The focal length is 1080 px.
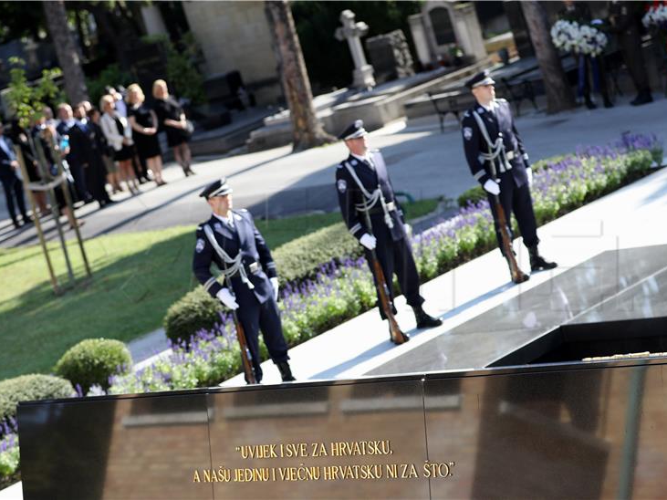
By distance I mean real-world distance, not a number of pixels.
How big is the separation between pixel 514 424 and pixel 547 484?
0.27m

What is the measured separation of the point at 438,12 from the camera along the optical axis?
95.4 ft

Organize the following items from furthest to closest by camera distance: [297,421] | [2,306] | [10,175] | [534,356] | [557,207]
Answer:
[10,175]
[2,306]
[557,207]
[534,356]
[297,421]

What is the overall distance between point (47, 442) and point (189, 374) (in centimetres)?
431

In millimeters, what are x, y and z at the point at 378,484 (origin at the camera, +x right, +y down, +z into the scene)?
(202, 1059, 4874)

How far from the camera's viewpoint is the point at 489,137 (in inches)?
396

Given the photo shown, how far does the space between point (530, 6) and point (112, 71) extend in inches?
750

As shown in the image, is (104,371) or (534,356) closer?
(534,356)

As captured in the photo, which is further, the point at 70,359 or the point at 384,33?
the point at 384,33

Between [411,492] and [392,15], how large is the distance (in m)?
29.1

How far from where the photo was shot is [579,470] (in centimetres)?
436

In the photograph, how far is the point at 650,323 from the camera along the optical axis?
7.35m

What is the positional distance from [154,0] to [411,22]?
12.4 metres

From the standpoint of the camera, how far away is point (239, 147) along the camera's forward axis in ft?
94.0

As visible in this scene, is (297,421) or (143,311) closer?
(297,421)

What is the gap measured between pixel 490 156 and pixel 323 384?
5.57 meters

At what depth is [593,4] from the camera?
23.6 meters

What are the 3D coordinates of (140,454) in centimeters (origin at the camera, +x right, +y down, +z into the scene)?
(-96, 102, 537)

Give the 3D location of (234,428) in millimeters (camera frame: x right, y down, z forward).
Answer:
(-476, 854, 5180)

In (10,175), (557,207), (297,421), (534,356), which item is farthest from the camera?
(10,175)

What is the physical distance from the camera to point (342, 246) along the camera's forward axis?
12.6 metres

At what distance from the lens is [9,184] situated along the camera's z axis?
21.8 m

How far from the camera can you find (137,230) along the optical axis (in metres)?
19.1
